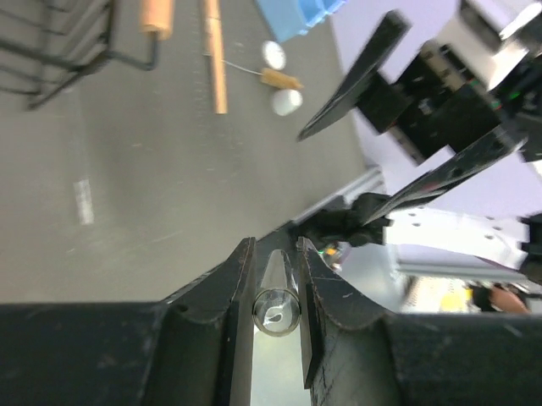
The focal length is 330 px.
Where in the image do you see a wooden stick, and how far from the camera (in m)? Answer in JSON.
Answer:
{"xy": [216, 59], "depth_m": 0.485}

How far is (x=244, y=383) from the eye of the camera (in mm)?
107

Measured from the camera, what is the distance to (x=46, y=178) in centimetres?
33.1

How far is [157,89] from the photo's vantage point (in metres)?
0.427

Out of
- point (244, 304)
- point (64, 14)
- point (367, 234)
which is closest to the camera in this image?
point (244, 304)

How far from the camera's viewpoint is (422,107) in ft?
0.931

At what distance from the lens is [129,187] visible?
394 mm

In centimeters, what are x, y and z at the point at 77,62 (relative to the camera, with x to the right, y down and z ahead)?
(-21.8, -15.6, 36.0)

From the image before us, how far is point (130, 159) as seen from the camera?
39.6 cm

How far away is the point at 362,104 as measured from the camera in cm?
32.3

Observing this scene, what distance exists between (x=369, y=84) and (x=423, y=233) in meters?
0.312

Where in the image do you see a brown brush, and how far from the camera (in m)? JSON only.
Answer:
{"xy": [279, 78], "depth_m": 0.580}

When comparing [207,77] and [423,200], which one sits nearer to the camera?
[423,200]

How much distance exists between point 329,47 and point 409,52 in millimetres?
180

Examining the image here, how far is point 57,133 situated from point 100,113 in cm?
5.2

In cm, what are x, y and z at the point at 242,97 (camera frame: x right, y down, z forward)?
(-5.3, -17.3, 53.9)

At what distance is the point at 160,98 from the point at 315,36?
427 millimetres

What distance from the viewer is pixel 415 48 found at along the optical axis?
2.401 ft
